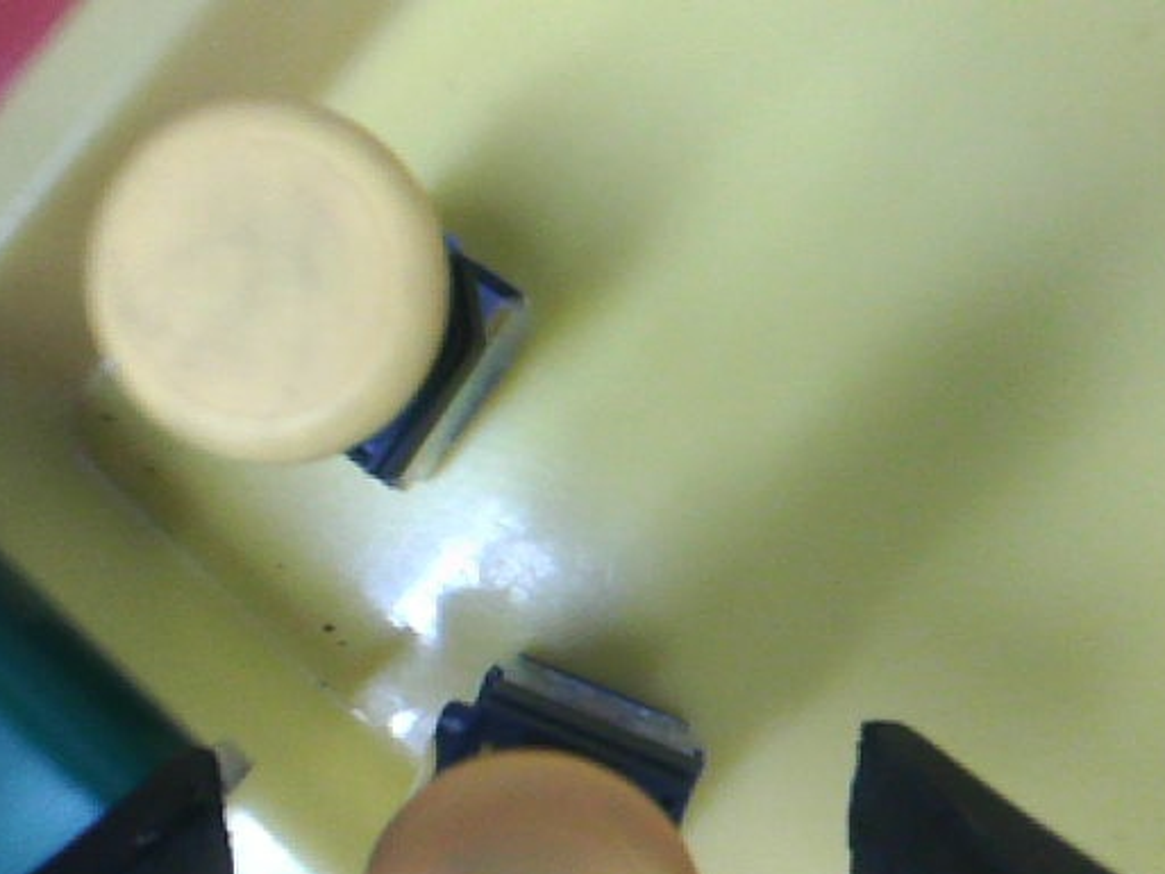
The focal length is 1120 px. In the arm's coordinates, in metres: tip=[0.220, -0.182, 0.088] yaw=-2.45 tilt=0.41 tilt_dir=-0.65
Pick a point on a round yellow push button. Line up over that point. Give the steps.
Round yellow push button: pixel (271, 273)
Going straight down, the gripper lands at: (563, 811)
Error right in the image ≈ -0.030 m
Error up in the image ≈ 0.058 m
Image right, in the arm's axes = (cos(yaw), sin(yaw)) = (cos(-2.45), sin(-2.45)) = (-0.770, -0.638)
Image up, in the arm's axes = (-sin(yaw), cos(yaw)) = (0.638, -0.770)
Move = error right × image right + error up × image up = -0.030 × (-0.770, -0.638) + 0.058 × (0.638, -0.770) = (0.060, -0.026) m
Goal = tip + move = (0.220, -0.182) + (0.060, -0.026) = (0.280, -0.208) m
Distance to move = √(0.060² + (-0.026)²) = 0.065 m
Lined up already (within 0.02 m)? 0.065 ≥ 0.02, so no
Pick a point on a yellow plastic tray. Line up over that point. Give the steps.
Yellow plastic tray: pixel (877, 418)
Going straight down, the gripper lands at: (563, 811)
Error right in the image ≈ 0.049 m
Error up in the image ≈ 0.049 m
Image right, in the arm's axes = (cos(yaw), sin(yaw)) = (cos(-2.45), sin(-2.45)) = (-0.770, -0.638)
Image up, in the arm's axes = (-sin(yaw), cos(yaw)) = (0.638, -0.770)
Move = error right × image right + error up × image up = 0.049 × (-0.770, -0.638) + 0.049 × (0.638, -0.770) = (-0.006, -0.069) m
Goal = tip + move = (0.220, -0.182) + (-0.006, -0.069) = (0.214, -0.251) m
Distance to move = √((-0.006)² + (-0.069)²) = 0.069 m
Lined up already (within 0.02 m)? 0.069 ≥ 0.02, so no
